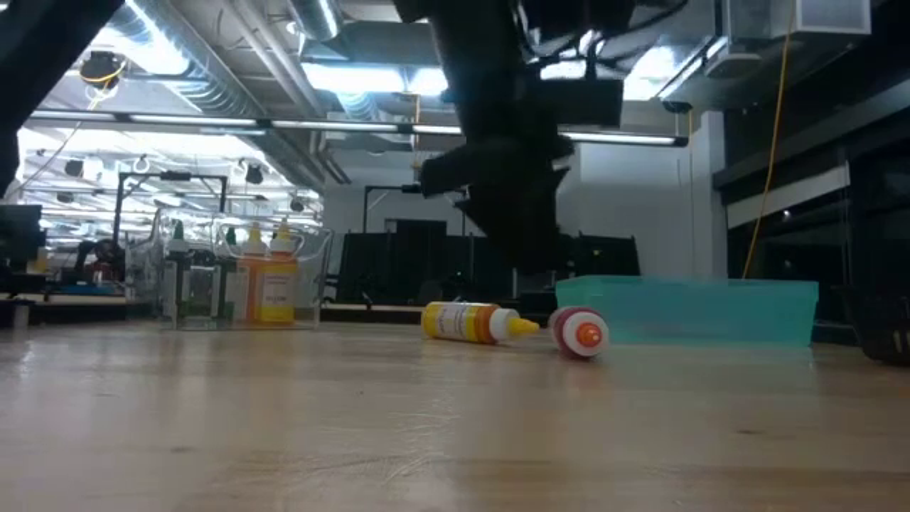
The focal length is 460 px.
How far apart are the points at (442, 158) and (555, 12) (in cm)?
13.3
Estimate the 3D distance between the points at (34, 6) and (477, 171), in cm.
37.6
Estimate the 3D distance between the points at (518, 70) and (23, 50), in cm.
37.9
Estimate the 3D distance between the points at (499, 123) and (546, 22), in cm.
7.7
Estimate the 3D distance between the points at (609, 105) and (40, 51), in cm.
43.5
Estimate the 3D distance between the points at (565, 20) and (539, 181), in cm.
11.1
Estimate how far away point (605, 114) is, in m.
0.28
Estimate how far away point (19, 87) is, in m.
0.37
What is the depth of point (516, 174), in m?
0.25
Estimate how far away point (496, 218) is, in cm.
31.7
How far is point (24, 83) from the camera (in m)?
0.37
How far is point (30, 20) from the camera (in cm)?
35.2
